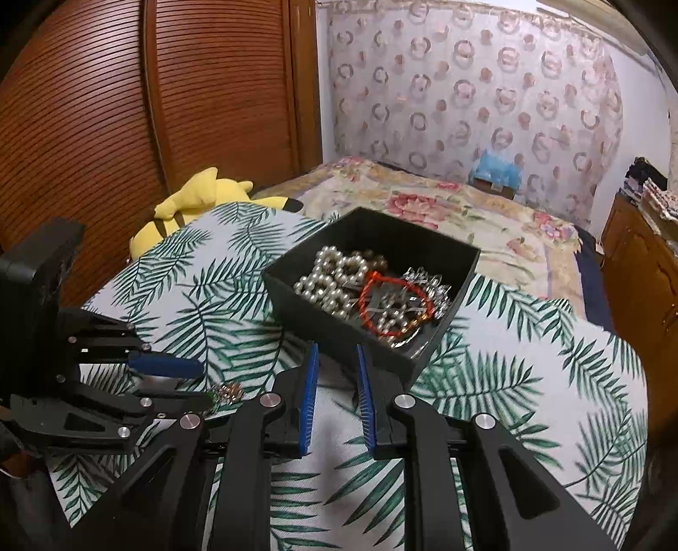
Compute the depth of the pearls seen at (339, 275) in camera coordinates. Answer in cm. 22cm
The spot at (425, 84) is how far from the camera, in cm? 147cm
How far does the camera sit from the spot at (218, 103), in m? 0.80m
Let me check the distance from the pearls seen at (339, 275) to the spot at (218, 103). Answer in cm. 102cm
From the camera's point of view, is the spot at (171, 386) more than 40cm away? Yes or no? no
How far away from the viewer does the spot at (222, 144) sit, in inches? 36in
